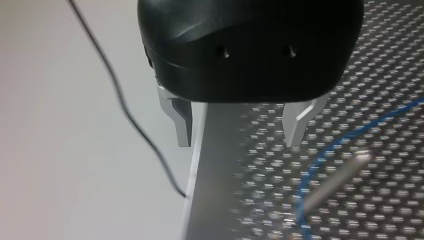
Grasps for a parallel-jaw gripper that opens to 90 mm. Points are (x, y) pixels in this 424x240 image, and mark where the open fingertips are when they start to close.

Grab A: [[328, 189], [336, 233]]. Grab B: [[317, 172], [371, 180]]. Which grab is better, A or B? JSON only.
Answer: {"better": "B", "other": "misses"}

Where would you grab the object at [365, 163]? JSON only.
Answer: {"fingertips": [[323, 159], [360, 194]]}

